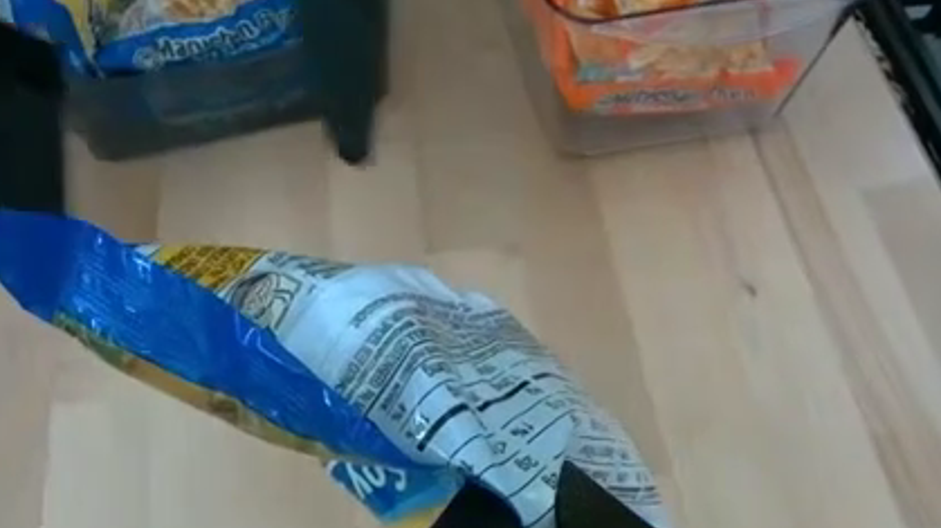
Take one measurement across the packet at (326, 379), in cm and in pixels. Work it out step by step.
Physical span ≈ 3.3 cm
Edges: (287, 444), (397, 266)
Span in pixels = sqrt((397 - 287)^2 + (444 - 266)^2) = 209 px
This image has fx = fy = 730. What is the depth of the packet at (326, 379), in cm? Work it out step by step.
Depth = focal length * physical span / span in pixels = 730 * 3.3 / 209 = 11.5 cm
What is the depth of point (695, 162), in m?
0.408
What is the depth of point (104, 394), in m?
0.353
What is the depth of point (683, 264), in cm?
37.9
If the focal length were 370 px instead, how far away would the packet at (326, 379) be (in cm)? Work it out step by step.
Depth = focal length * physical span / span in pixels = 370 * 3.3 / 209 = 5.8 cm
